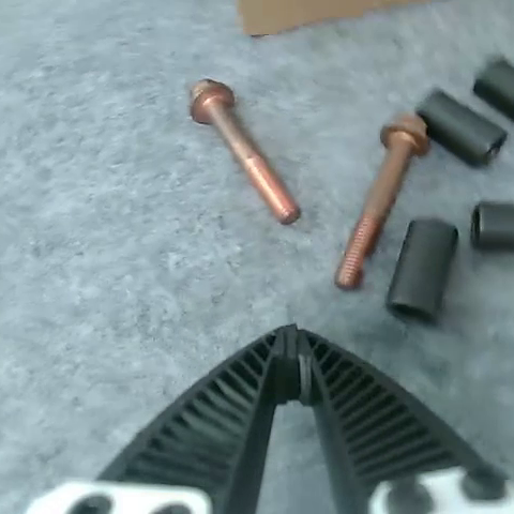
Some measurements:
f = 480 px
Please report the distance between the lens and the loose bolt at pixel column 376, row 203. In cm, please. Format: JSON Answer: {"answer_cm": 18.1}
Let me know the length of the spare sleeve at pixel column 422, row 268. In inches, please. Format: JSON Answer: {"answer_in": 1.4}
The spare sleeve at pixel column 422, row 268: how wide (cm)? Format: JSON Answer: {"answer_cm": 1.8}
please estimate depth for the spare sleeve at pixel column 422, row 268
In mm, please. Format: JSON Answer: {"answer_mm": 162}
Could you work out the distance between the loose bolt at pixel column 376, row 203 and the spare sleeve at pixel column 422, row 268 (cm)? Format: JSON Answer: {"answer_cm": 3.3}
